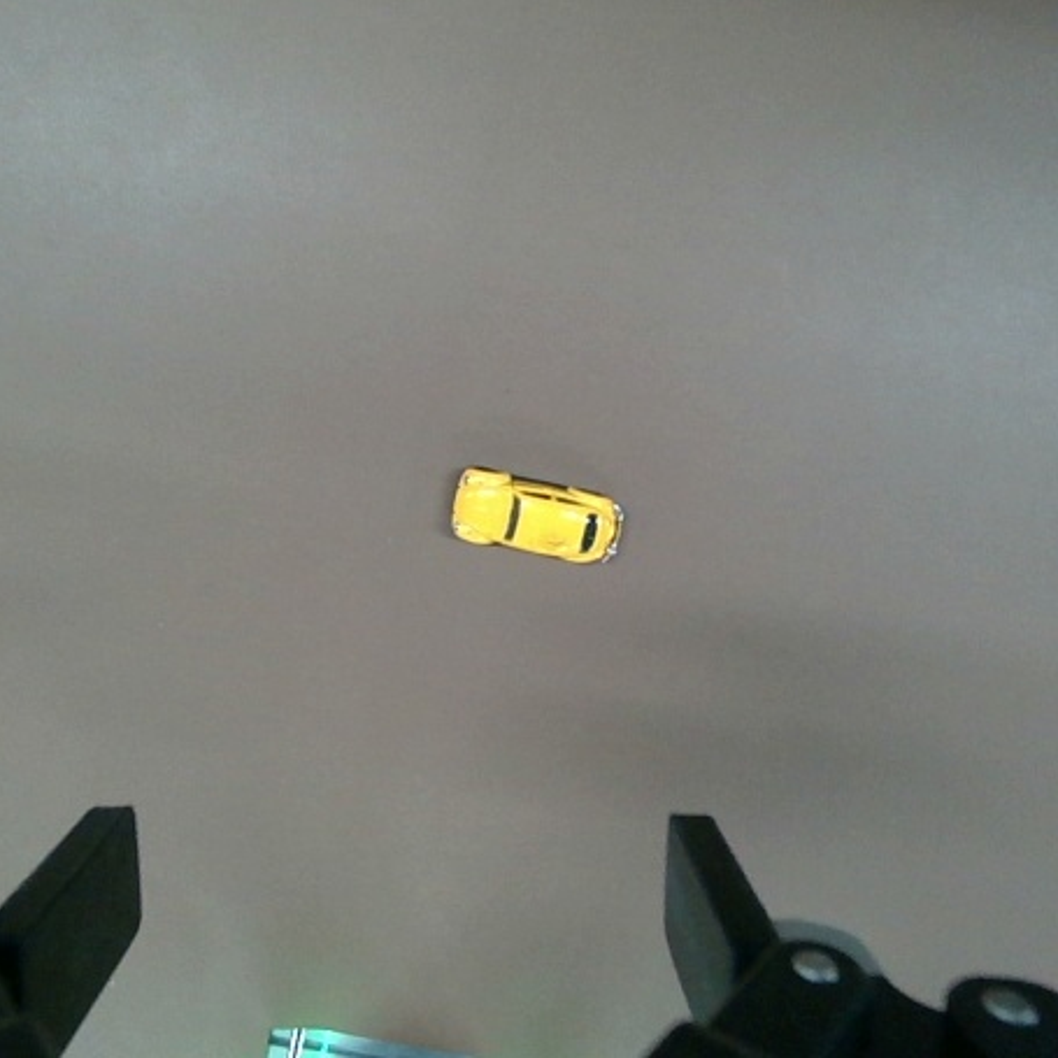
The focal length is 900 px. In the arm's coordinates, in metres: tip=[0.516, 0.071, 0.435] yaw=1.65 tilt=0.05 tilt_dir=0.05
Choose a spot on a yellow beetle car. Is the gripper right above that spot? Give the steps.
Yellow beetle car: at (554, 522)
Where the gripper would land: (448, 486)
Gap right in the picture: about 0.067 m
Gap up in the picture: about -0.018 m
Picture right, in the arm's axes = (cos(yaw), sin(yaw)) = (cos(1.65), sin(1.65)) = (-0.079, 0.997)
Picture up, in the arm's axes = (-sin(yaw), cos(yaw)) = (-0.997, -0.079)
Move = gap right * picture right + gap up * picture up = 0.067 * (-0.079, 0.997) + (-0.018) * (-0.997, -0.079) = (0.013, 0.068) m
Target = tip + move = (0.516, 0.071) + (0.013, 0.068) = (0.529, 0.139) m
Length of the move = sqrt(0.013^2 + 0.068^2) = 0.069 m
Lined up (within 0.02 m)? 0.069 >= 0.02, so no
